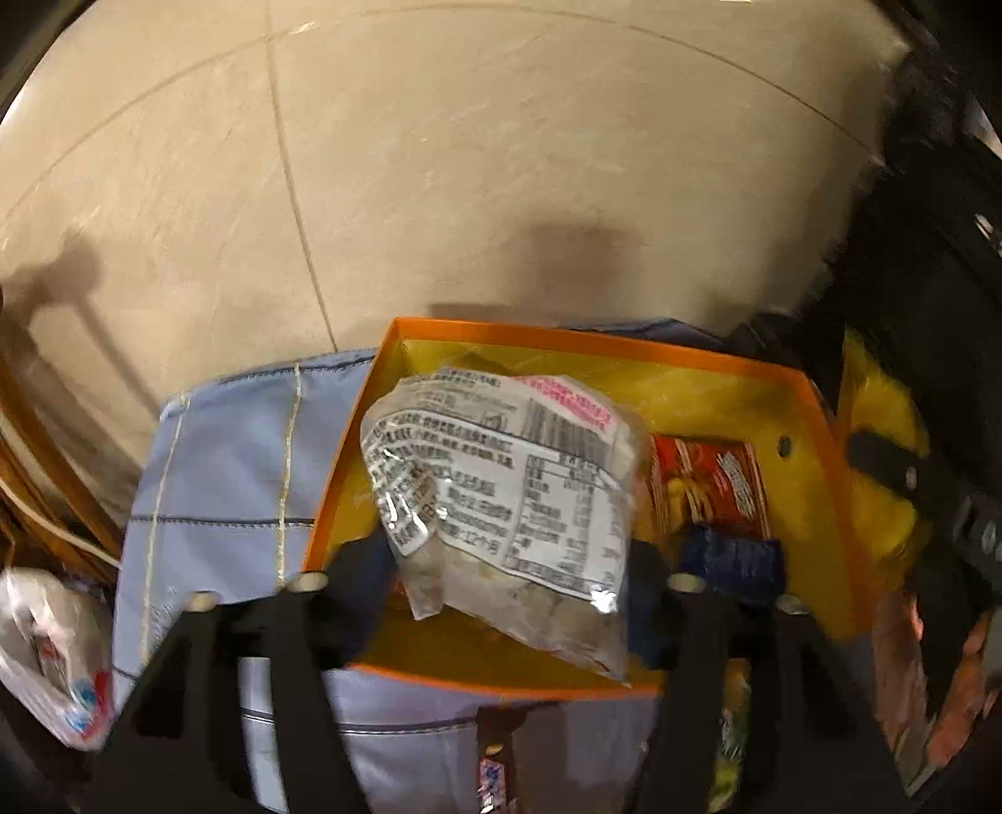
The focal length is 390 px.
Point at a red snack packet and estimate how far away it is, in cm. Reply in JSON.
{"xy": [714, 483], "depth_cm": 25.9}
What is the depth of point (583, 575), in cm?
8.0
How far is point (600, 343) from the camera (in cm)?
24.8
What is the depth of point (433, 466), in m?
0.087
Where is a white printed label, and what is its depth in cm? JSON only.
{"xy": [508, 483], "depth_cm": 8.5}
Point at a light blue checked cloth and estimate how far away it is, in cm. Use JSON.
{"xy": [220, 501], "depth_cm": 26.4}
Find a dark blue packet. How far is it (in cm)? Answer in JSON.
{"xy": [733, 558], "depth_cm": 21.4}
